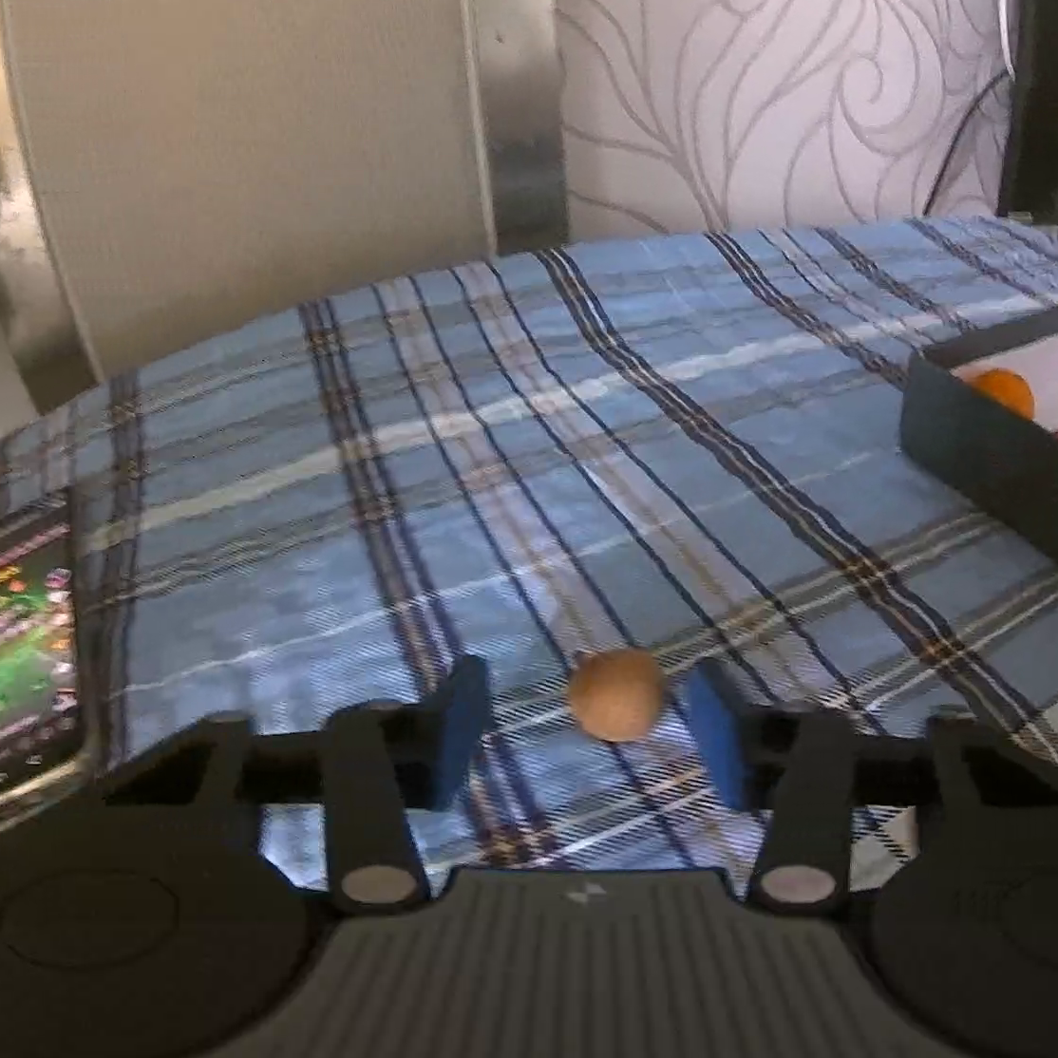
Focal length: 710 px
The estimated width of the brown fruit at 615,693 is 23 mm.
The blue plaid cloth is at a depth of 268 mm.
From the viewpoint of this photo, the brown fruit at 615,693 is 164 mm away.
